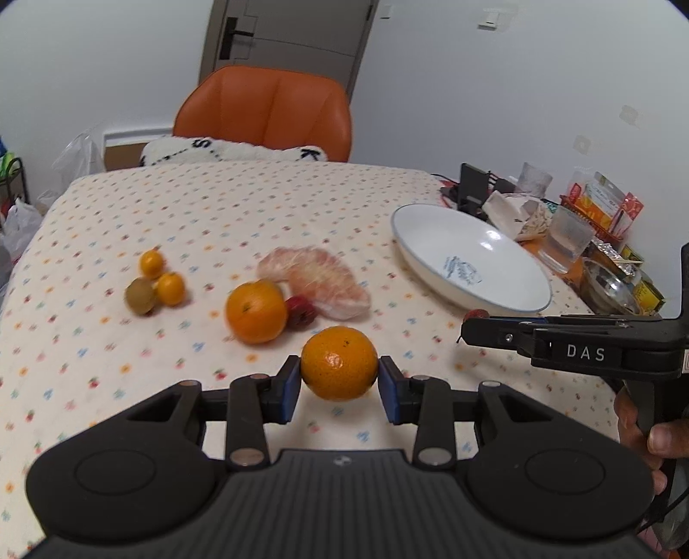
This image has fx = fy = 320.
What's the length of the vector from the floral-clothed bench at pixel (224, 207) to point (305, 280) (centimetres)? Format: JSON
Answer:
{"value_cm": 18.2}
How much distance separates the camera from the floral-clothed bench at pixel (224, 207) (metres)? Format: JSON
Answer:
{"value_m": 0.364}
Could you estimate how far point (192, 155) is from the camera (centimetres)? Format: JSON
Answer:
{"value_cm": 66.0}
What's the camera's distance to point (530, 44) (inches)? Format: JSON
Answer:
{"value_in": 28.8}
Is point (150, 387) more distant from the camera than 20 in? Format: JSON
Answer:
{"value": false}
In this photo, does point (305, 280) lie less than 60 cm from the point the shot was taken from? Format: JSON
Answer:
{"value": true}
